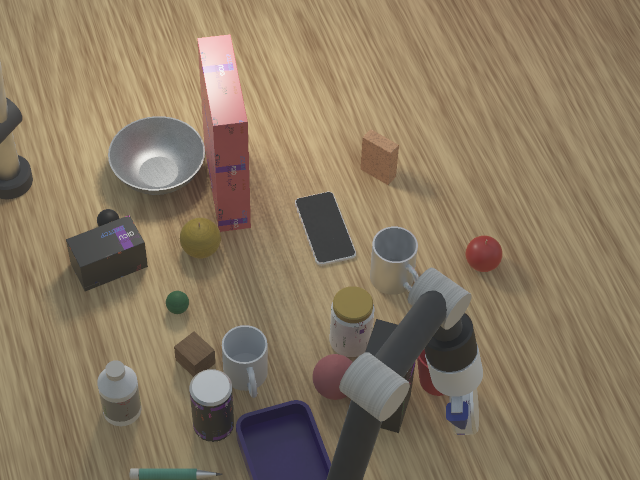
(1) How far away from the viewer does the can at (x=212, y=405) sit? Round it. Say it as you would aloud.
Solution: Two hundred twenty-one centimetres
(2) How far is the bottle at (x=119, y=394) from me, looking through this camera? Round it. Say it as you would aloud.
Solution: Two hundred twenty-five centimetres
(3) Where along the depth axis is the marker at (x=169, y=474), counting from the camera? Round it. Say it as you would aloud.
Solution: Two hundred twenty-five centimetres
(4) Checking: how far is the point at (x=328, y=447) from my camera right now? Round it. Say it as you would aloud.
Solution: Two hundred thirty-one centimetres
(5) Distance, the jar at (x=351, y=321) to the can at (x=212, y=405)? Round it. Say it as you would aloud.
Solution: Twenty-seven centimetres
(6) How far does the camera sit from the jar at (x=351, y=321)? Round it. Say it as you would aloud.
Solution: Two hundred thirty-two centimetres
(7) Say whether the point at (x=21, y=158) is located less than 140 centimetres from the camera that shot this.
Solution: No
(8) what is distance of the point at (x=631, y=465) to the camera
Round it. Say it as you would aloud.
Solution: Two hundred thirty centimetres
